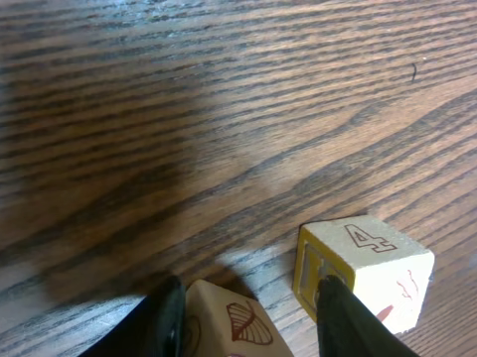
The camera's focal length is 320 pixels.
Find the depth of the red leaf-like drawing @ (249, 330). Tell me briefly.
=> Close to 8.9 cm.
